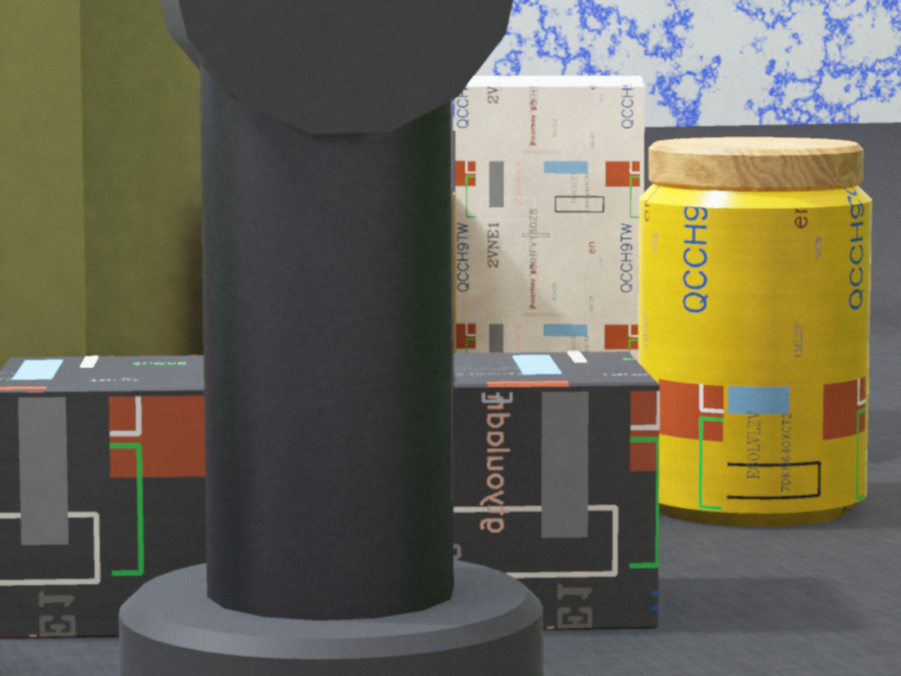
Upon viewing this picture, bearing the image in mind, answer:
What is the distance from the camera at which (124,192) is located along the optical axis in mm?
934

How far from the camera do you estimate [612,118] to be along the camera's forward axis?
106.8cm

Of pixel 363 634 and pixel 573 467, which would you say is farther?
pixel 573 467

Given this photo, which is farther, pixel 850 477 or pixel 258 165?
pixel 850 477

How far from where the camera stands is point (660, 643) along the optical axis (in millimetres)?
783

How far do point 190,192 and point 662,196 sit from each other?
0.661 feet

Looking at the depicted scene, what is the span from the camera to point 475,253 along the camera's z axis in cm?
107.8

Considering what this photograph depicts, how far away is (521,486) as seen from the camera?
2.601ft

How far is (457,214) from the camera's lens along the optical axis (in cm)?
107.6

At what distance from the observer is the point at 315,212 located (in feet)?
2.128

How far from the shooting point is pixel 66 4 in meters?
0.865

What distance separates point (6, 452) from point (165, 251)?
0.769 ft

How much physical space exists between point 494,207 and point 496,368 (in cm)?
26.1

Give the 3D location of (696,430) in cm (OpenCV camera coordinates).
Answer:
(8.6, 3.2, 94.9)

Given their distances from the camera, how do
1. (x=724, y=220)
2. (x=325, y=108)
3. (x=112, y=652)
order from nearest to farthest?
(x=325, y=108), (x=112, y=652), (x=724, y=220)

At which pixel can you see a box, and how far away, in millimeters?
[548, 213], 1074 millimeters

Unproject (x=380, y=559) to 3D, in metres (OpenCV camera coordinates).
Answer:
(-0.017, 0.054, 0.663)

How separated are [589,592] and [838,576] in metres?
0.111
